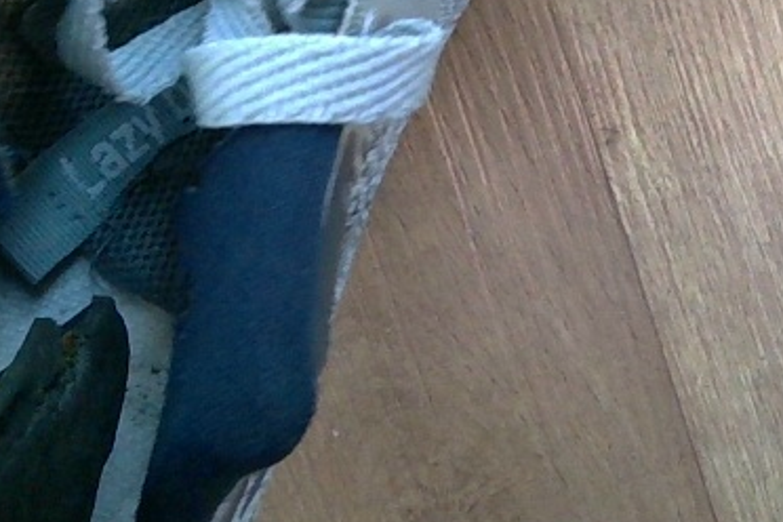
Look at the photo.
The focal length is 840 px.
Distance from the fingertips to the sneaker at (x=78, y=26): 55 millimeters.
